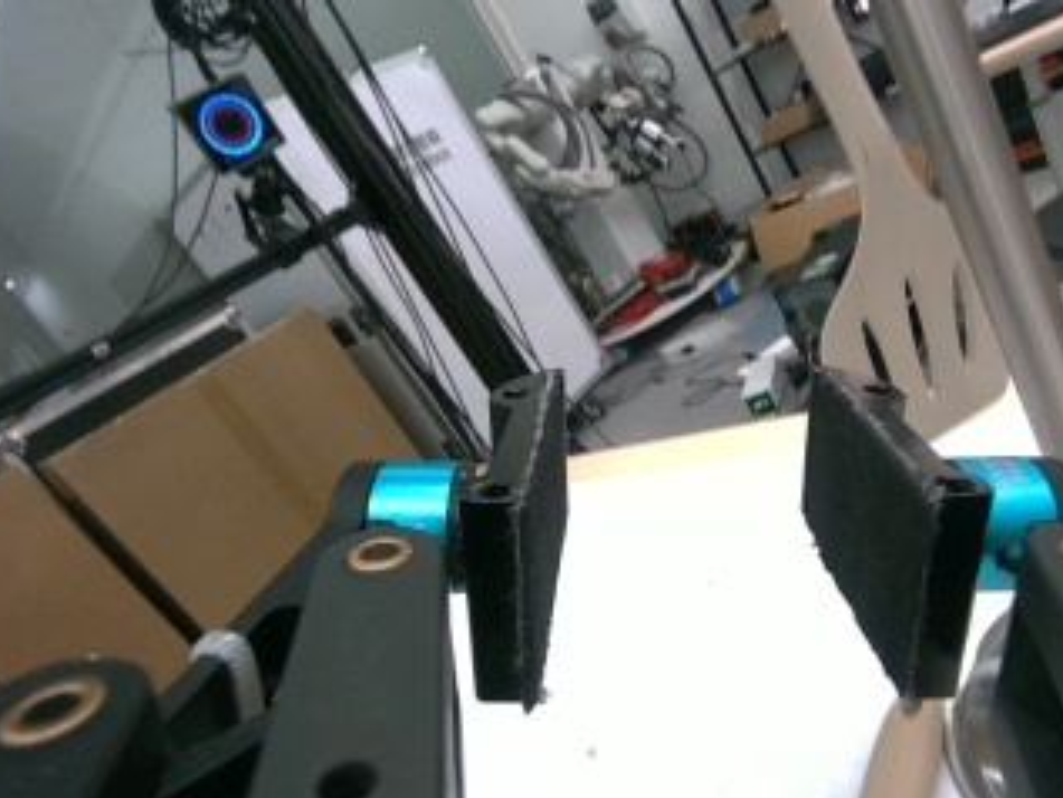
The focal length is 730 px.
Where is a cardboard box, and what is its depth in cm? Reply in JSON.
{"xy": [202, 477], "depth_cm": 178.5}
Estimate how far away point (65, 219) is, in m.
2.386
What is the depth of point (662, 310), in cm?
282.7
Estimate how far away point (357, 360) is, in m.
2.263
